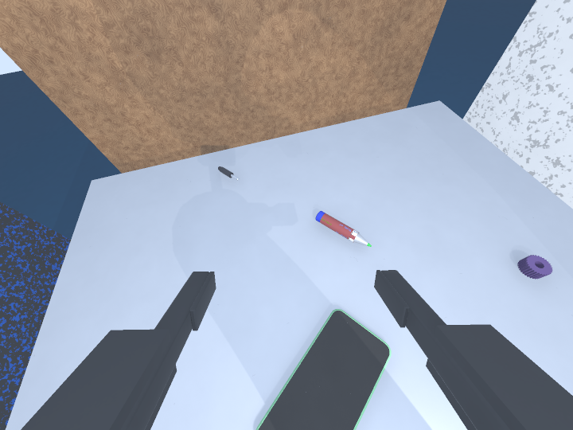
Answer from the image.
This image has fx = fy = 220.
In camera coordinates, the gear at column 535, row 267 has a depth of 26.2 cm.
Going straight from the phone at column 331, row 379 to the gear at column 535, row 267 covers 26.8 cm.
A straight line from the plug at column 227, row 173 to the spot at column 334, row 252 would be 23.0 cm long.
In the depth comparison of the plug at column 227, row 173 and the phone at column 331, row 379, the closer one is the phone.
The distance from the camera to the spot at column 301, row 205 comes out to 35.7 cm.
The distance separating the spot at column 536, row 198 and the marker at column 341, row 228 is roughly 29.4 cm.
